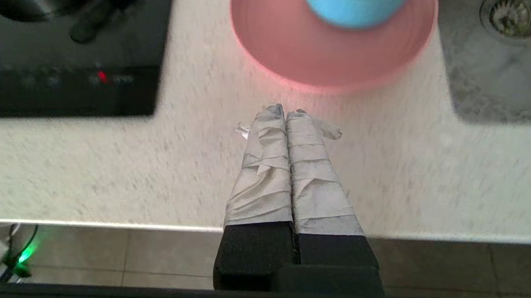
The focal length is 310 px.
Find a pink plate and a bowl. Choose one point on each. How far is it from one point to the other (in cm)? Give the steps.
Pink plate: pixel (323, 58), depth ≈ 30.4 cm
Bowl: pixel (360, 5), depth ≈ 27.7 cm
Offset across the image ≈ 4.9 cm
Depth offset = 30.4 − 27.7 = 2.7 cm
Straight-line distance = √(offset across the image² + depth offset²) = √(4.9² + 2.7²) = 5.6 cm
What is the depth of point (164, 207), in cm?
28.6
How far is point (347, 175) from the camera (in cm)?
27.5
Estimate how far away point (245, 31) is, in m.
0.30
